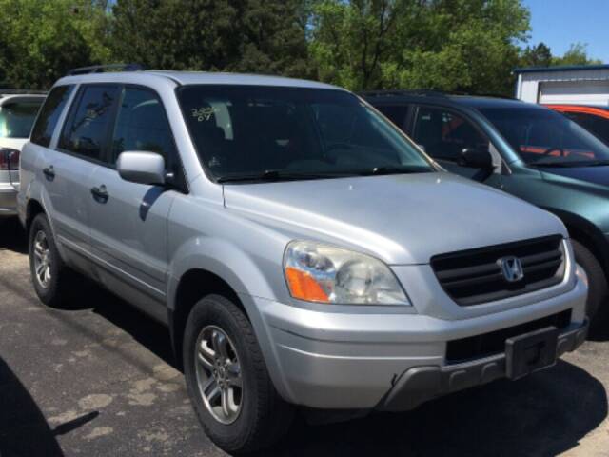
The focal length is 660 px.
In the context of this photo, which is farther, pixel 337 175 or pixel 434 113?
pixel 434 113

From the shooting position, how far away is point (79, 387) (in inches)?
155

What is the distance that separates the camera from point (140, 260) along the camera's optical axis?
3.76m

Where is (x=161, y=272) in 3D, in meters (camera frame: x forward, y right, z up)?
(3.54, -0.76, -0.24)

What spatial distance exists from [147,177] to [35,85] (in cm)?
3112

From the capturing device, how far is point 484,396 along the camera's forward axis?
3.89m

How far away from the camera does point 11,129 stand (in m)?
7.51

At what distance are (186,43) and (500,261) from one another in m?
39.3

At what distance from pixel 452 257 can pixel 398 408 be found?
26.2 inches

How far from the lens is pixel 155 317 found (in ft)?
12.5

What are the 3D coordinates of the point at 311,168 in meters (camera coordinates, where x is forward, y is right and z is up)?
(3.68, 0.04, 0.33)

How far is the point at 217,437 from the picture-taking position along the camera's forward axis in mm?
3201

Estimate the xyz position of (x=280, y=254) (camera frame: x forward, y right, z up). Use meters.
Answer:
(2.77, -0.10, -0.11)

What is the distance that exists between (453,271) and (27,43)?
32314mm

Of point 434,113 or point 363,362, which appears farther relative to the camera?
point 434,113

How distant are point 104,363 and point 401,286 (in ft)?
8.02

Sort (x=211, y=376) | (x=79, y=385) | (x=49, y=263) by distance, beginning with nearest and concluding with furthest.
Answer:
(x=211, y=376) < (x=79, y=385) < (x=49, y=263)

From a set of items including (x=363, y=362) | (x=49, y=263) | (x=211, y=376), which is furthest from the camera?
(x=49, y=263)

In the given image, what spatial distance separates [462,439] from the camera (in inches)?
135

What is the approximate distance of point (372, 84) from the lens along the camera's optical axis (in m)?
35.1

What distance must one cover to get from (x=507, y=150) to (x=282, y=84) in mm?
2090

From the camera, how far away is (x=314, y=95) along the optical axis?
428 centimetres
